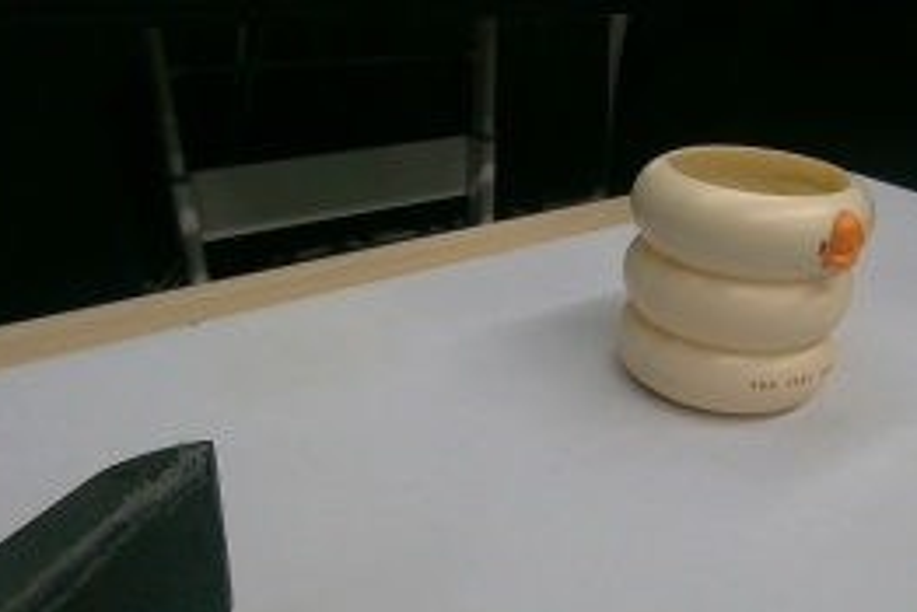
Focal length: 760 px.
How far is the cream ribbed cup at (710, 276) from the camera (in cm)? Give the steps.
Real span ≈ 9.8 cm
Endpoints: (623, 268), (853, 291)
Span in pixels = √((853 - 623)² + (291 - 268)²) = 231 px
Distance from the camera = focal length · real span / span in pixels = 760 · 9.8 / 231 = 32.2 cm
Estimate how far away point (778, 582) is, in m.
0.259
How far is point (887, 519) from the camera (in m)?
0.291
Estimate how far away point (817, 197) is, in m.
0.297
